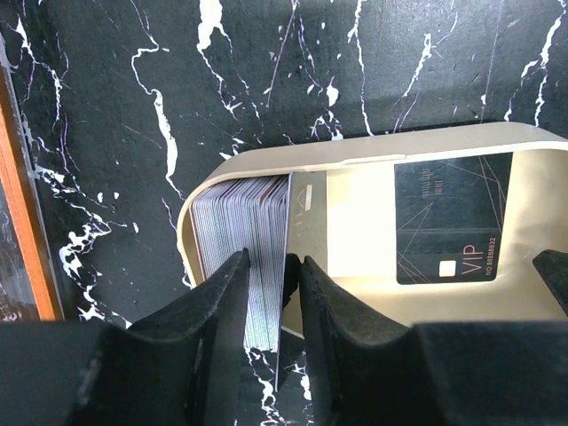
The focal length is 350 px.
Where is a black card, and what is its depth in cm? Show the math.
Pixel: (453, 199)
Edge pixels: (396, 219), (503, 217)
Span in pixels = sqrt((503 - 396)**2 + (219 - 217)**2) = 107 px
Actual span ~ 5.4 cm
Depth = focal length * actual span / span in pixels = 350 * 5.4 / 107 = 17.7 cm
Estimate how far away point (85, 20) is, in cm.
17.0
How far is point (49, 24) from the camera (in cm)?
17.3
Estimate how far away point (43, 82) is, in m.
0.19
